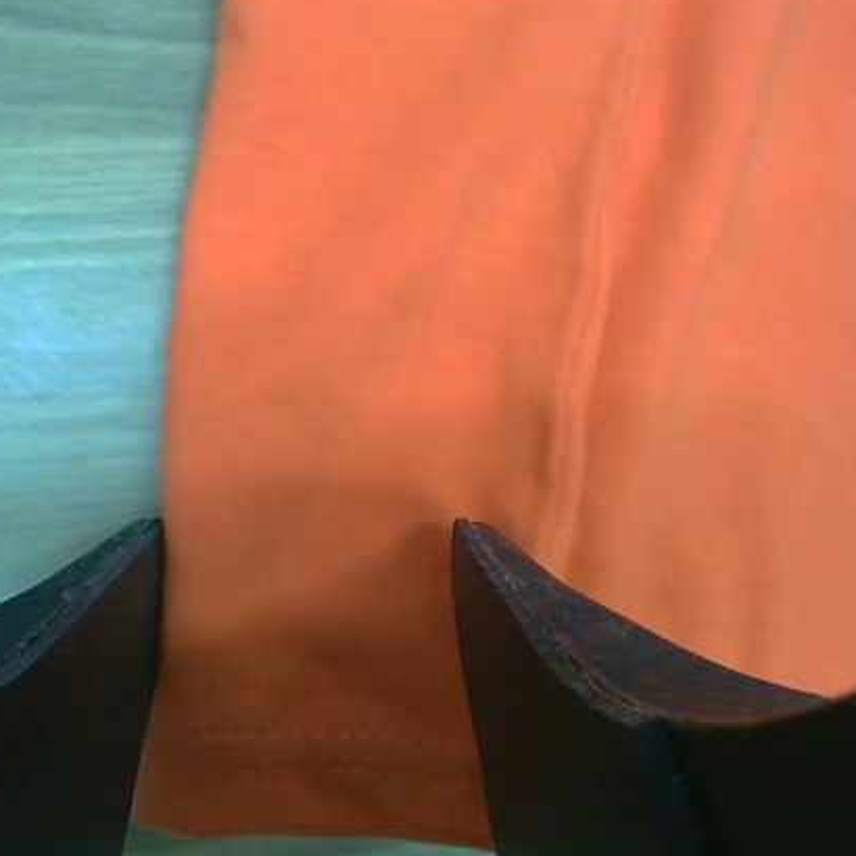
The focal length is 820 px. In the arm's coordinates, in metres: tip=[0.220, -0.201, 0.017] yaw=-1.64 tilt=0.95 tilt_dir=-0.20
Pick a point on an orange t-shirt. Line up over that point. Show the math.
Orange t-shirt: pixel (596, 245)
Where the gripper would land: (310, 538)
Error right in the image ≈ 0.056 m
Error up in the image ≈ 0.056 m
Image right, in the arm's axes = (cos(yaw), sin(yaw)) = (cos(-1.64), sin(-1.64)) = (-0.069, -0.998)
Image up, in the arm's axes = (-sin(yaw), cos(yaw)) = (0.998, -0.069)
Move = error right × image right + error up × image up = 0.056 × (-0.069, -0.998) + 0.056 × (0.998, -0.069) = (0.052, -0.060) m
Target = tip + move = (0.220, -0.201) + (0.052, -0.060) = (0.272, -0.261) m
Distance to move = √(0.052² + (-0.060)²) = 0.079 m
Lined up before the move (within 0.02 m)? 0.079 ≥ 0.02, so no
